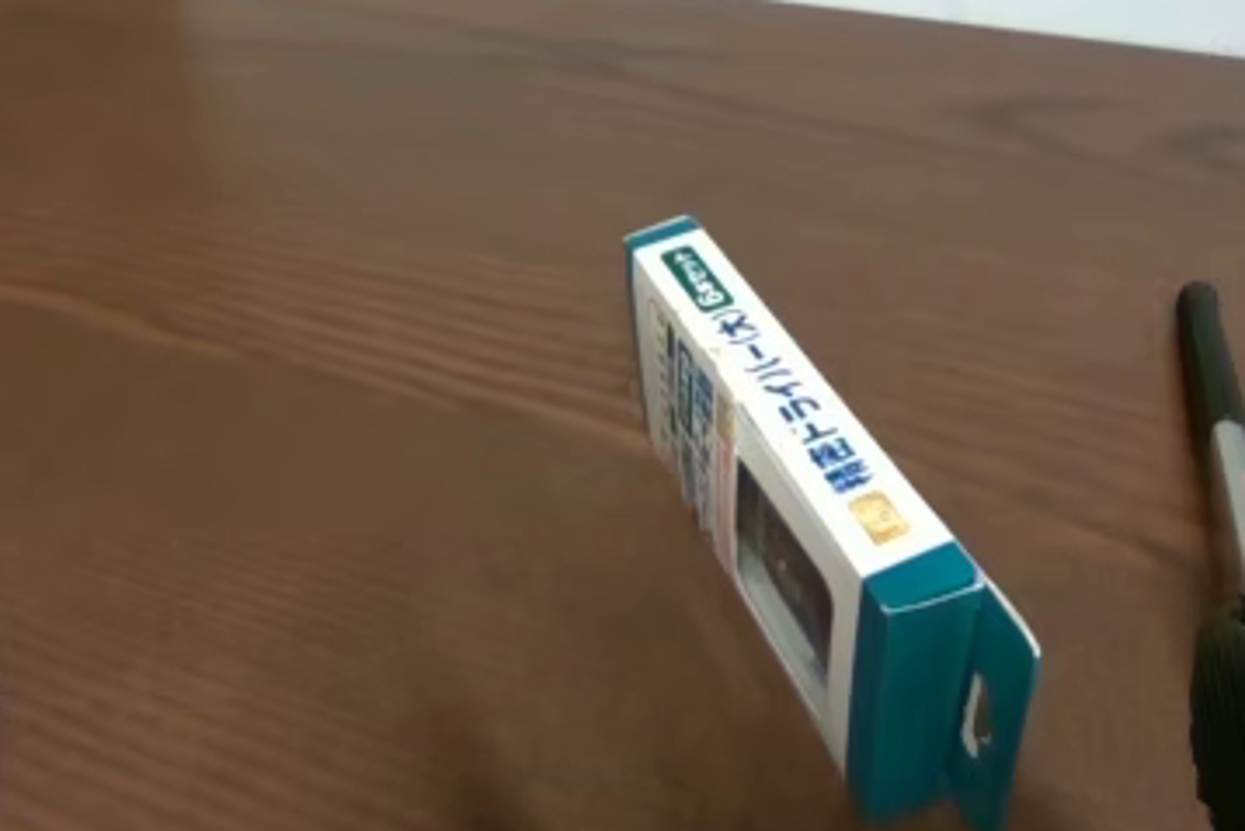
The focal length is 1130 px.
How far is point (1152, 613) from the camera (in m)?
0.29
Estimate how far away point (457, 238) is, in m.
0.44
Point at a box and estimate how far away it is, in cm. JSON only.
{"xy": [892, 627], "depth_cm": 20.6}
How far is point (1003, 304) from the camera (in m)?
0.40
